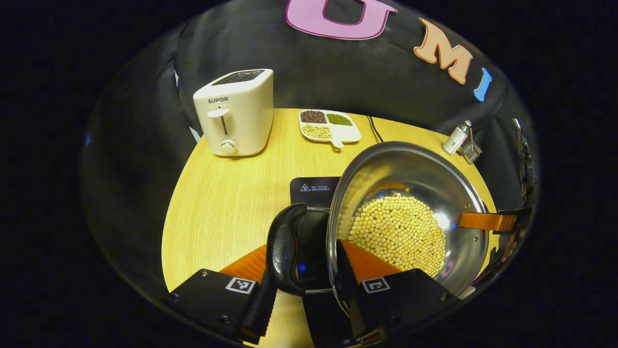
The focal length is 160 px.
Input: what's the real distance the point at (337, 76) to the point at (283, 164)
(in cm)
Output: About 34.7 cm.
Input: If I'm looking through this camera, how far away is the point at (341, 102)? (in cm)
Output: About 45.1 cm.
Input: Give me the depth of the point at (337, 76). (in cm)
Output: About 36.5 cm.
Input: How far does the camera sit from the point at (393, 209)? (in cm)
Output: About 18.8 cm.
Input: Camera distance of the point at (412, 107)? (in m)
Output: About 0.432 m.
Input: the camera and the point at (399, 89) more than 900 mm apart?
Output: No.
